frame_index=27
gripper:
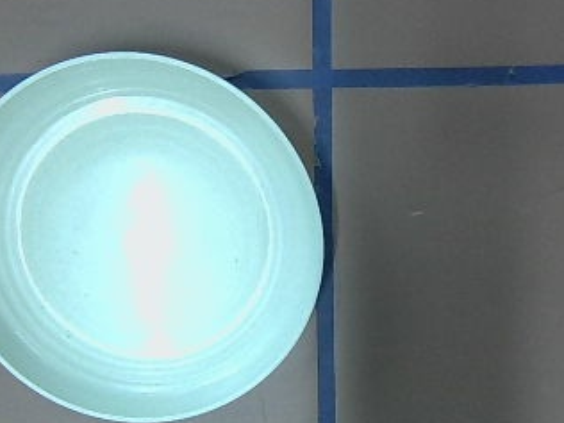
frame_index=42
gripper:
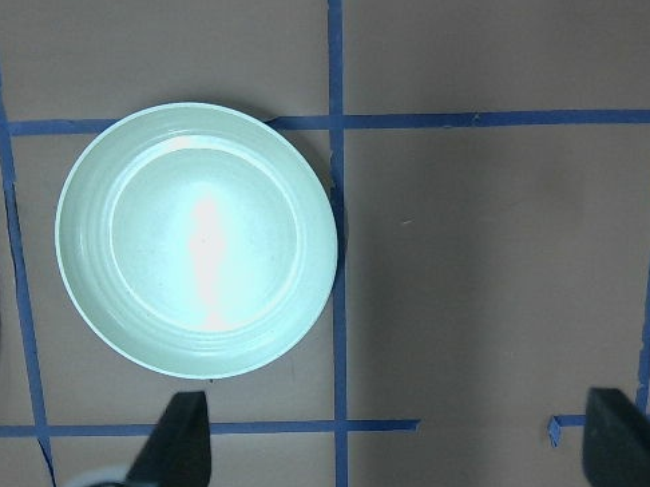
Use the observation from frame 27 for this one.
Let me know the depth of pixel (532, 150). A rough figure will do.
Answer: 445 mm
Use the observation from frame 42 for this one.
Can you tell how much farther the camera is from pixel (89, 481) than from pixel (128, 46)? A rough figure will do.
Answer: 74 mm
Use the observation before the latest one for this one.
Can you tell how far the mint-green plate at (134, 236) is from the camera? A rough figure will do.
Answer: 461 mm
